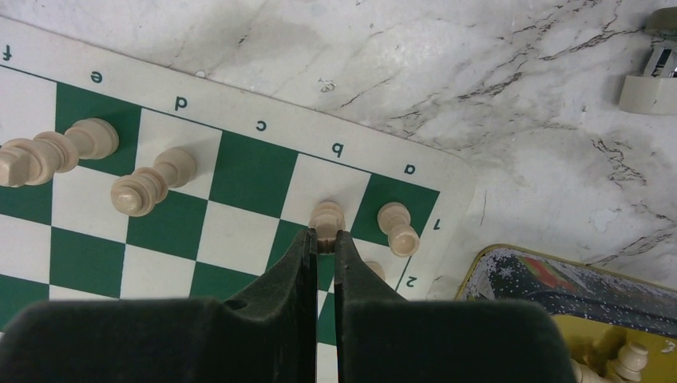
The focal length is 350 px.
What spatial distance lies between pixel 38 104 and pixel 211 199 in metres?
0.09

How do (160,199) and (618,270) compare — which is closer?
(160,199)

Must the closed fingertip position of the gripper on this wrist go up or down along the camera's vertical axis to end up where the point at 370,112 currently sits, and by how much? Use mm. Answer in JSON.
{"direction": "up", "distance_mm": 57}

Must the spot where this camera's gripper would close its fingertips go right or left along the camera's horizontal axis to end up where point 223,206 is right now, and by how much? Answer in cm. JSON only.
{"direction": "left", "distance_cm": 5.4}

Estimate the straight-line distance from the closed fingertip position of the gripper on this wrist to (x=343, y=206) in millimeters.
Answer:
33

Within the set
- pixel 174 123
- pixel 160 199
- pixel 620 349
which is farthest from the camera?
pixel 620 349

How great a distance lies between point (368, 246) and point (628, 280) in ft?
0.51

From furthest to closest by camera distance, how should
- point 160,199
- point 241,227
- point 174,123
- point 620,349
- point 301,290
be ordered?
point 620,349
point 241,227
point 174,123
point 160,199
point 301,290

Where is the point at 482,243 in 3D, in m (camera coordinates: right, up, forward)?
(0.079, -0.028, 0.192)

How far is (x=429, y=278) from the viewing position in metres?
0.20

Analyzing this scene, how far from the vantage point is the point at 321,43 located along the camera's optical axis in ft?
0.50

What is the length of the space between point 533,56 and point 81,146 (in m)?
0.20

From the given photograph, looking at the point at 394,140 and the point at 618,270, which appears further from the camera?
the point at 618,270

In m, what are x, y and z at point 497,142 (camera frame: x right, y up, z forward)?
(0.078, 0.025, 0.171)

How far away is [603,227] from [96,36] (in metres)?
0.27

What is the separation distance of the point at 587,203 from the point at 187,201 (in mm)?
212

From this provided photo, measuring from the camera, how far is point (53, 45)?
0.15 meters

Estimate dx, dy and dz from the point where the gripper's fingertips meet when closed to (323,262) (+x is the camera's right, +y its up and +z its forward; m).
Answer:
(-0.004, -0.019, 0.040)

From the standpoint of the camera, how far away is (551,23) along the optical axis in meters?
0.15

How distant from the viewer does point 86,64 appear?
151 mm

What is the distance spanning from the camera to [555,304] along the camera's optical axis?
0.14 meters

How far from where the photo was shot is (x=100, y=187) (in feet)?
0.56

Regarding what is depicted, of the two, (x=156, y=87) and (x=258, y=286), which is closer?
(x=258, y=286)

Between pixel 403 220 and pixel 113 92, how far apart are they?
14.6cm

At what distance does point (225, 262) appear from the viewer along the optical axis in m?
0.19

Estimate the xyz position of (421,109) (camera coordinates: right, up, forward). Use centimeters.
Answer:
(3.8, 4.0, 16.4)

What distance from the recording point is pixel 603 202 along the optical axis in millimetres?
185
